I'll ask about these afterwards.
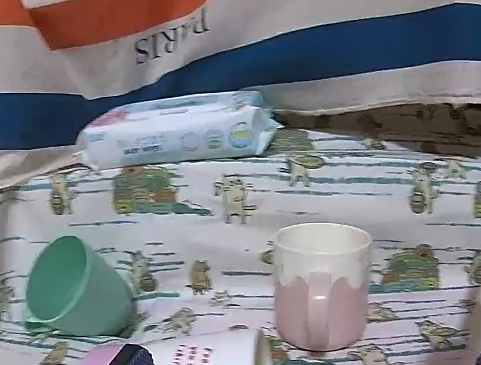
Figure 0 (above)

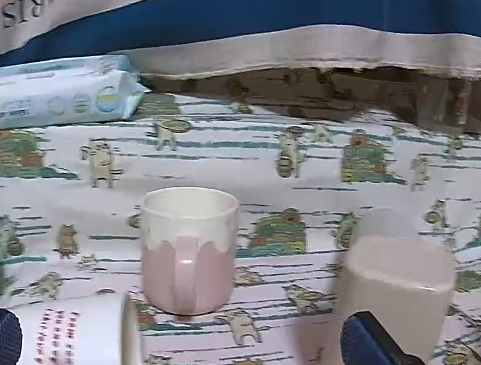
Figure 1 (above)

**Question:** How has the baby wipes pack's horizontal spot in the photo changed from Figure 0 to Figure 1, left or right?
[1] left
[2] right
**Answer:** [1]

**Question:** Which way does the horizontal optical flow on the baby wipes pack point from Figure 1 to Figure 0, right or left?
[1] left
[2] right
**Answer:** [2]

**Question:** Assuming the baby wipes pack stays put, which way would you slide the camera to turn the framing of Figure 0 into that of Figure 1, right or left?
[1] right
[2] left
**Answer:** [1]

